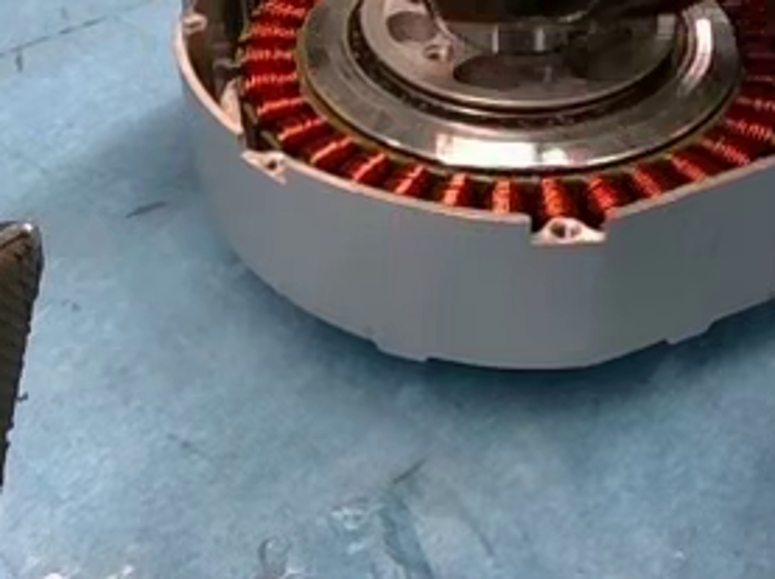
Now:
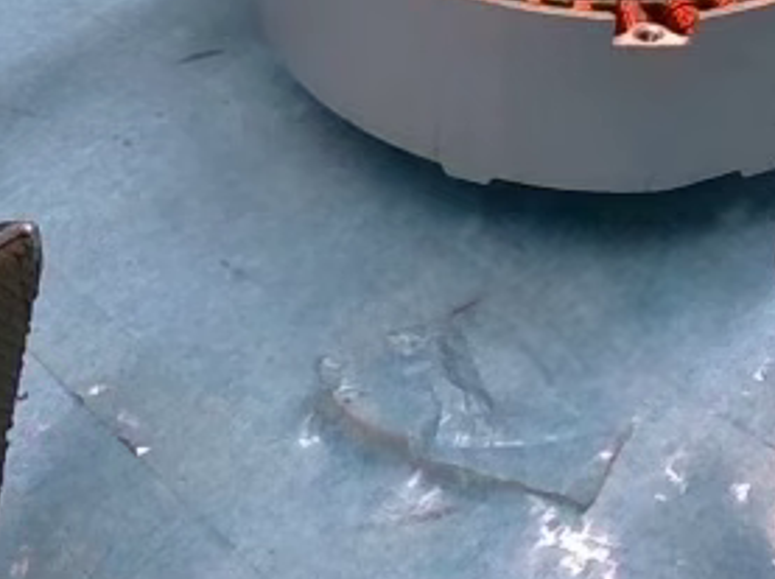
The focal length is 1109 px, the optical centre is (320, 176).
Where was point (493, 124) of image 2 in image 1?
[423, 304]
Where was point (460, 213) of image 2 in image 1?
[400, 371]
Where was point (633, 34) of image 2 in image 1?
[550, 230]
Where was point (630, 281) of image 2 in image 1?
[565, 440]
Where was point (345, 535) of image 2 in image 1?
out of view
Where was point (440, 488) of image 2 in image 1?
out of view
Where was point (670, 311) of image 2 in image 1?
[603, 471]
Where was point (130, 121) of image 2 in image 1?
[78, 285]
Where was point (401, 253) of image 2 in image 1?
[344, 419]
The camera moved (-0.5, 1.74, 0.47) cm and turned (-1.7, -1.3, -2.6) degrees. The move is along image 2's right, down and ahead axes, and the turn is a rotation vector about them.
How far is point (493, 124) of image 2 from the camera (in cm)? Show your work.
Same point in image 1: (423, 304)
Lens distortion: small
With the camera's turn undone = (423, 304) rotated by (1.7, 1.3, 2.6) degrees = (443, 276)
Parallax in y = 276 - 124 = 152 px
Pixels from centre = 276 - 176 = 100 px
Depth = (focal length * move down - pixels from centre * move ahead) / parallax = (1109 * 1.74 - 100 * 0.47) / 152 = (1929.66 - 47) / 152 = 1882.66 / 152 = 12.4 cm
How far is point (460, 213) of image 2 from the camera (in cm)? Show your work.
Same point in image 1: (400, 371)
Lens distortion: small
With the camera's turn undone = (400, 371) rotated by (1.7, 1.3, 2.6) degrees = (417, 342)
Parallax in y = 342 - 213 = 129 px
Pixels from centre = 342 - 176 = 166 px
Depth = (focal length * move down - pixels from centre * move ahead) / parallax = (1109 * 1.74 - 166 * 0.47) / 129 = (1929.66 - 78.02) / 129 = 1851.64 / 129 = 14.4 cm
